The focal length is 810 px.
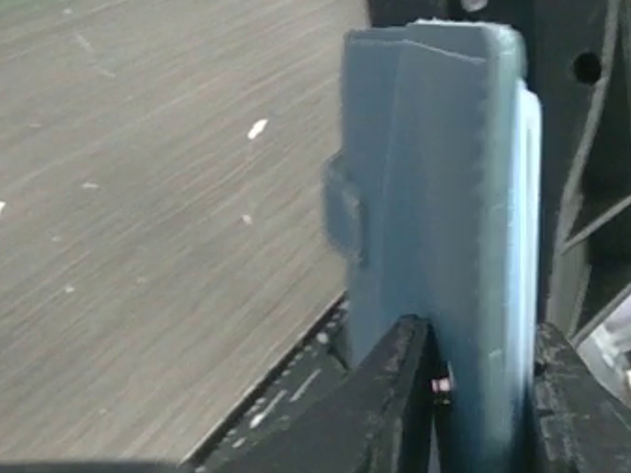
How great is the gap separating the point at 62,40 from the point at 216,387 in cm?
26.4

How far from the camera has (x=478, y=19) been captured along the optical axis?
8.10 inches

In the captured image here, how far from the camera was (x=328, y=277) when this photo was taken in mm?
687

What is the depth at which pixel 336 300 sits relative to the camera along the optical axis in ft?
2.243

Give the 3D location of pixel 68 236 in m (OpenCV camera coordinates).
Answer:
(-0.150, 0.000, 0.550)

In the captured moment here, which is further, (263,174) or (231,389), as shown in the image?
(263,174)

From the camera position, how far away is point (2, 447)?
18.69 inches

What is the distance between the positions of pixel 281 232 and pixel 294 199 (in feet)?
0.126

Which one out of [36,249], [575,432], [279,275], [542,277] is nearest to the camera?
[575,432]

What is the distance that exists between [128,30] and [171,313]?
8.85 inches

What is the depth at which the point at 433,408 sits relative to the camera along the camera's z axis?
0.117 metres

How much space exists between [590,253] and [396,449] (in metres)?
0.145

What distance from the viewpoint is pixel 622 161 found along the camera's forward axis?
209 mm

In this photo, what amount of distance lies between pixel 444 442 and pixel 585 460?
0.042 metres

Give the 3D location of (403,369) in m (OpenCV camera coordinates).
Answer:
(0.012, 0.018, 0.111)

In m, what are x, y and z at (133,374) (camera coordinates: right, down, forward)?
(-0.109, 0.087, 0.541)

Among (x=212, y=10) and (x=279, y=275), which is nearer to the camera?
(x=279, y=275)

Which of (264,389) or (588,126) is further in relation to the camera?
(264,389)

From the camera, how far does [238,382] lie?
0.589 metres

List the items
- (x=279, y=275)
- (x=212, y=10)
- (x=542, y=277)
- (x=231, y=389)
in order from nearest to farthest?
(x=542, y=277)
(x=231, y=389)
(x=279, y=275)
(x=212, y=10)

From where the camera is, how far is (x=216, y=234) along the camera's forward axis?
24.72 inches

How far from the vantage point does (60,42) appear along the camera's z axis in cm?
60.5

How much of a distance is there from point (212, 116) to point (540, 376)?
0.586m
